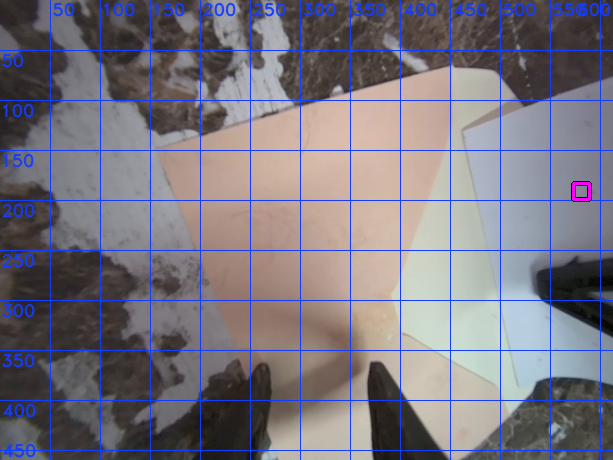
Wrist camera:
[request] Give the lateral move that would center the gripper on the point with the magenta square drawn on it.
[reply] 10.5 cm to the right.
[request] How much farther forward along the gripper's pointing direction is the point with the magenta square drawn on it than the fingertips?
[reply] 3.4 cm.
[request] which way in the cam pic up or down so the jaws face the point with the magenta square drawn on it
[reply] Up.
